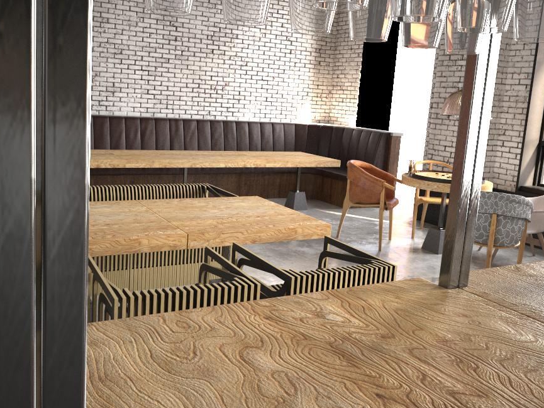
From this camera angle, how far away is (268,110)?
9.41 m

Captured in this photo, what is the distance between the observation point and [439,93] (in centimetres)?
741

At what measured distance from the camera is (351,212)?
8.01 m

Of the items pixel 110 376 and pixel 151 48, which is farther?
pixel 151 48

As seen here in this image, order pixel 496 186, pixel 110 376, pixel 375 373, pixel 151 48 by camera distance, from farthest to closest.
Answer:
pixel 151 48, pixel 496 186, pixel 375 373, pixel 110 376

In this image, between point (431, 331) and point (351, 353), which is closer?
point (351, 353)

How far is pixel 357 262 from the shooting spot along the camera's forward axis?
10.3ft

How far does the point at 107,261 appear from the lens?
4.14m

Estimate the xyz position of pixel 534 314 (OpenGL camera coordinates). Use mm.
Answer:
(678, -284, -1470)

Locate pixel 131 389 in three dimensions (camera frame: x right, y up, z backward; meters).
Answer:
(-0.24, -0.32, -0.95)

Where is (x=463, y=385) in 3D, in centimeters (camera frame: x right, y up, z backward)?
(36, -34, -106)

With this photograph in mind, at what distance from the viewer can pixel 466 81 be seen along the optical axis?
153 centimetres

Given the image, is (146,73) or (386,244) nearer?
(386,244)

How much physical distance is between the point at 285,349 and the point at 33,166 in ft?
2.66

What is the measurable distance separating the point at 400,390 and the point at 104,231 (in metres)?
2.34

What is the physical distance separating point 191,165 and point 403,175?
241 centimetres

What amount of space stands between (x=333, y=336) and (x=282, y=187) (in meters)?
7.47

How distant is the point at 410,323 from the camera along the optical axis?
52.8 inches

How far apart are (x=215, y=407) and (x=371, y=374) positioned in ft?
1.06

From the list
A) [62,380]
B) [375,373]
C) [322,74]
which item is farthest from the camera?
[322,74]

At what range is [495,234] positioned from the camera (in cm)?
464

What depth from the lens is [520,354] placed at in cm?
122

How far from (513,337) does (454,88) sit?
6408mm
